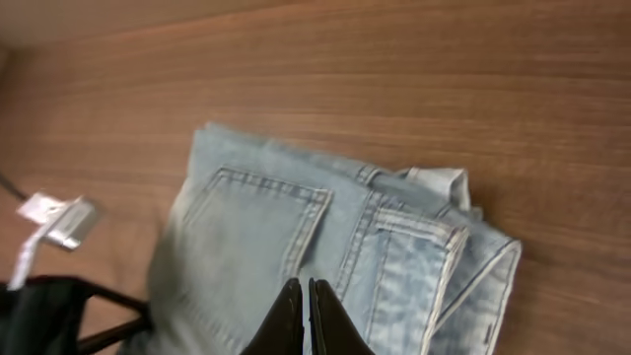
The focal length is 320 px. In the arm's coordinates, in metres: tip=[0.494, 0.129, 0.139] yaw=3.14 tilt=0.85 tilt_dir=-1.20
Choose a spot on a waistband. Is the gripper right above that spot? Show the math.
Waistband: pixel (402, 195)
Spot straight below the gripper: (383, 293)
Gap right in the image ≈ 0.016 m
Gap up in the image ≈ 0.061 m
Image right, in the arm's axes = (cos(yaw), sin(yaw)) = (cos(3.14), sin(3.14)) = (-1.000, 0.002)
Image up, in the arm's axes = (-sin(yaw), cos(yaw)) = (-0.002, -1.000)
Move = gap right · image right + gap up · image up = 0.016 · (-1.000, 0.002) + 0.061 · (-0.002, -1.000) = (-0.016, -0.061) m
Goal = tip + move = (0.494, 0.129) + (-0.016, -0.061) = (0.478, 0.068) m
Distance to move = √((-0.016)² + (-0.061)²) = 0.063 m
Lined up (within 0.02 m)? 0.063 ≥ 0.02, so no
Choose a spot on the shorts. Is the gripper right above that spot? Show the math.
Shorts: pixel (255, 237)
Spot straight below the gripper: (383, 293)
Gap right in the image ≈ -0.106 m
Gap up in the image ≈ 0.043 m
Image right, in the arm's axes = (cos(yaw), sin(yaw)) = (cos(3.14), sin(3.14)) = (-1.000, 0.002)
Image up, in the arm's axes = (-sin(yaw), cos(yaw)) = (-0.002, -1.000)
Move = gap right · image right + gap up · image up = -0.106 · (-1.000, 0.002) + 0.043 · (-0.002, -1.000) = (0.106, -0.043) m
Goal = tip + move = (0.494, 0.129) + (0.106, -0.043) = (0.600, 0.086) m
Distance to move = √(0.106² + (-0.043)²) = 0.114 m
Lined up (within 0.02 m)? 0.114 ≥ 0.02, so no
